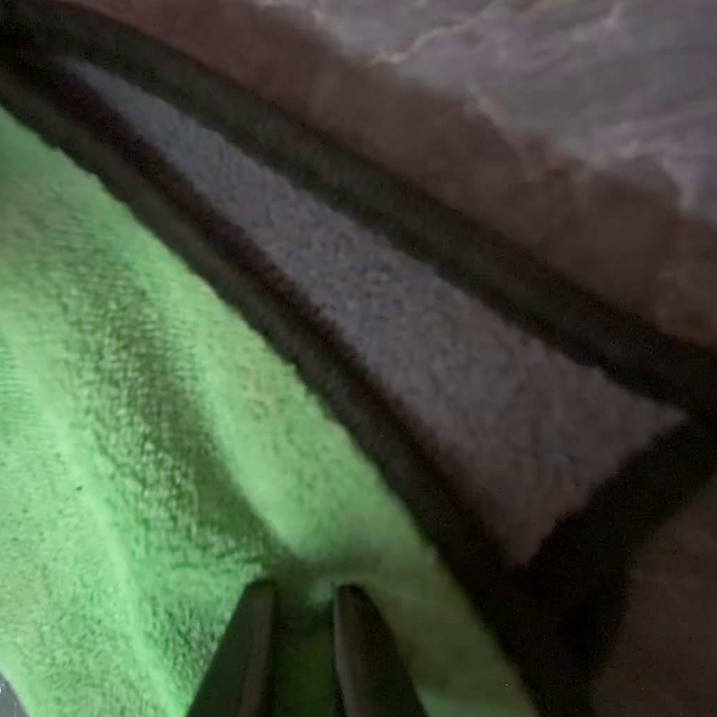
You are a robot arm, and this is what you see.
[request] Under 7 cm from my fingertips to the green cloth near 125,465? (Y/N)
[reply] Y.
